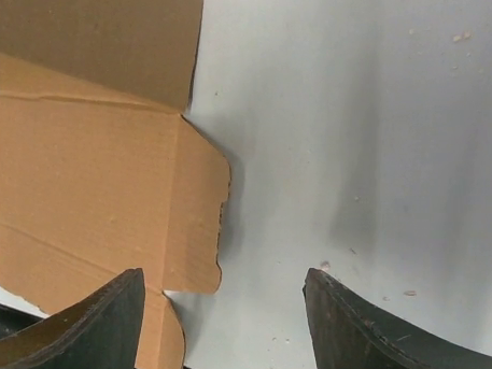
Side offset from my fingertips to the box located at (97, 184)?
left: 72 millimetres
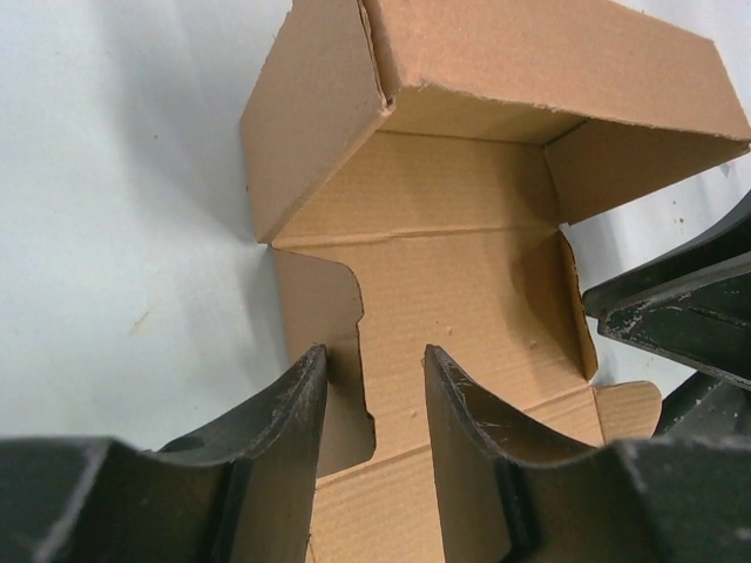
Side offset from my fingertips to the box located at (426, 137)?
right: 25 millimetres
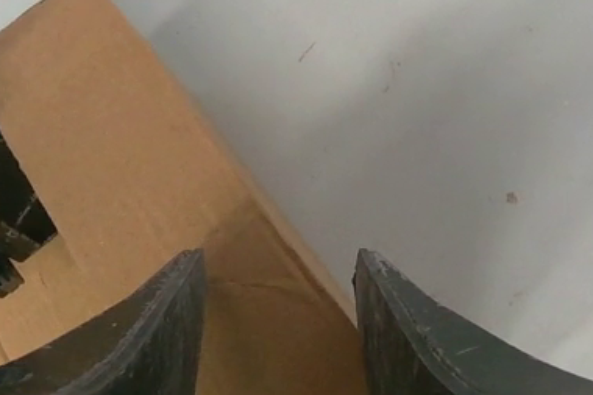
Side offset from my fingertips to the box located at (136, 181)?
left: 39 millimetres
